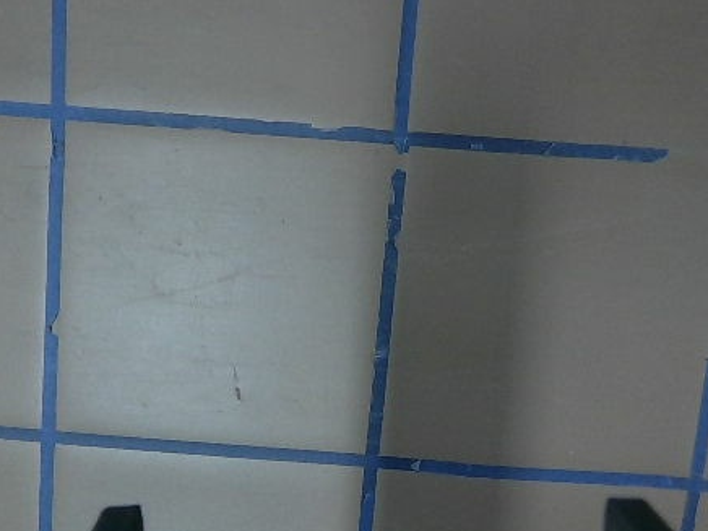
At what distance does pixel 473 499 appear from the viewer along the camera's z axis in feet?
1.89

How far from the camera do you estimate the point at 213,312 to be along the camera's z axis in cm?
54.2

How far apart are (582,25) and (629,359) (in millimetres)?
240

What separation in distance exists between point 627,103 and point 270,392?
0.33 meters

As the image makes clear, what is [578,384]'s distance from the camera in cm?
56.4

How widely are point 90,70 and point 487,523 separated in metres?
0.44

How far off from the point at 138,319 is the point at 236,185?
121 mm

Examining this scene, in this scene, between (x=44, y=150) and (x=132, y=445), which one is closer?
(x=44, y=150)

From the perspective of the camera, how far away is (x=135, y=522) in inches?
5.51

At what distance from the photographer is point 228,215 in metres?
0.53

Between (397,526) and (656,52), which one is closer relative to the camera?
(656,52)

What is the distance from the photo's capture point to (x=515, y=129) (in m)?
0.53

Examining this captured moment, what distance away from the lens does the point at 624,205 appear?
54.3 cm

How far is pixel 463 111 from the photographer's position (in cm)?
52.6

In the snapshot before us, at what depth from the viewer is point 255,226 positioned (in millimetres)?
533

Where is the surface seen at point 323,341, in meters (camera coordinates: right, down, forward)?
(-0.022, 0.056, 0.549)

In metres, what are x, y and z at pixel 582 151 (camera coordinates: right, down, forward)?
(0.159, -0.080, 0.535)

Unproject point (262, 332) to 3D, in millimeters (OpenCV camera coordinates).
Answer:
(-67, 48, 546)

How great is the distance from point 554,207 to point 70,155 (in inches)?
13.51

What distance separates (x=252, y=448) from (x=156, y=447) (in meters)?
0.07
